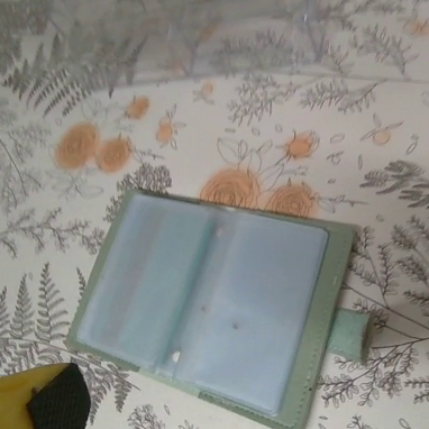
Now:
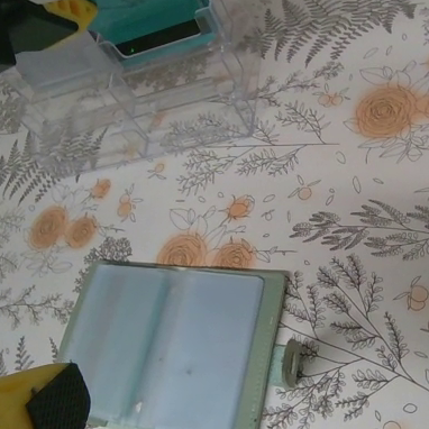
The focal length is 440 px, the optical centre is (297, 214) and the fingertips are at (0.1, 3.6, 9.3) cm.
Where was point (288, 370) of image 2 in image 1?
[366, 343]
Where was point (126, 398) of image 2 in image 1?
[162, 345]
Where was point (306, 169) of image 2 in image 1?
[384, 108]
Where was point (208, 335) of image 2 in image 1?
[259, 288]
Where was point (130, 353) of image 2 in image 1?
[168, 297]
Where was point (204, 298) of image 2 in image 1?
[258, 246]
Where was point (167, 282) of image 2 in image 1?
[214, 223]
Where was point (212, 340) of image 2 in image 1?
[264, 295]
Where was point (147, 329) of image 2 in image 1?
[189, 273]
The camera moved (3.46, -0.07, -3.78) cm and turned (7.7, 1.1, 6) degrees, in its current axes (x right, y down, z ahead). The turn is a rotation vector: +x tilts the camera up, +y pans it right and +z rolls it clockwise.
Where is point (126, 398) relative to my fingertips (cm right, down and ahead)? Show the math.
Match in image 1: (162, 345)
Lens distortion: small
Without the rotation = (162, 345) rotated by (-7.7, -1.1, -6) degrees = (164, 428)
Shift in x = 164 - 126 = 38 px
Pixels from centre = 164 - 297 = -133 px
Depth = (focal length · move right - pixels from centre · move ahead) / shift = (440 · 3.46 - (-133) · (-3.78)) / 38 = (1522.4 - 502.74) / 38 = 1019.66 / 38 = 26.8 cm
Right of the camera = (x - centre x) · depth / focal length = (126 - 297) · 26.8 / 440 = -10.4 cm
Down from the camera = (y - centre y) · depth / focal length = (398 - 214) · 26.8 / 440 = 11.2 cm
From the fingertips = (right, down, depth) - fingertips = (-10.4, 11.2, 26.8) - (0.1, 3.6, 9.3) = (-10.5, 7.6, 17.5) cm
Is that point where the fingertips would close? no
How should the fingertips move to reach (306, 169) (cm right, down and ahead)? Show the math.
Match in image 1: (384, 108)
Lens distortion: small
Without the rotation = (384, 108) rotated by (-7.7, -1.1, -6) degrees = (365, 161)
Shift in x = 365 - 306 = 59 px
Pixels from centre = 365 - 297 = 68 px
Depth = (focal length · move right - pixels from centre · move ahead) / shift = (440 · 3.46 - 68 · (-3.78)) / 59 = (1522.4 - (-257.04)) / 59 = 1779.44 / 59 = 30.2 cm
Right of the camera = (x - centre x) · depth / focal length = (306 - 297) · 30.2 / 440 = 0.6 cm
Down from the camera = (y - centre y) · depth / focal length = (169 - 214) · 30.2 / 440 = -3.1 cm
From the fingertips = (right, down, depth) - fingertips = (0.6, -3.1, 30.2) - (0.1, 3.6, 9.3) = (0.5, -6.7, 20.9) cm
Is that point where the fingertips would close? no
